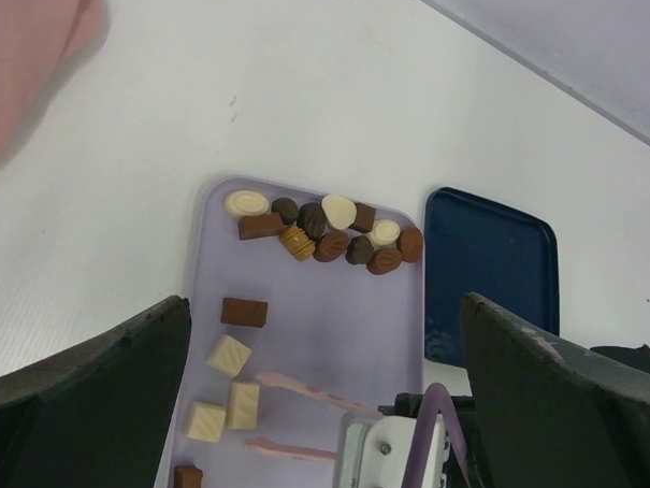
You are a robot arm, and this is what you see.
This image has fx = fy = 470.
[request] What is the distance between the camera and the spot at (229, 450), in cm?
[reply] Estimated at 35.5 cm.
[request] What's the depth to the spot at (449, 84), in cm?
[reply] Looks like 54.8 cm.
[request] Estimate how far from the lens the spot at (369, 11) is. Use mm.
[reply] 520 mm or so.
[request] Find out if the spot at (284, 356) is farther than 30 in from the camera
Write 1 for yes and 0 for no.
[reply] 0
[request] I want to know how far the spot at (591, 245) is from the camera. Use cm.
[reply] Estimated at 59.2 cm.
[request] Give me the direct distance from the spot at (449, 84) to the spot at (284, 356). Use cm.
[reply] Somewhere around 37.2 cm.
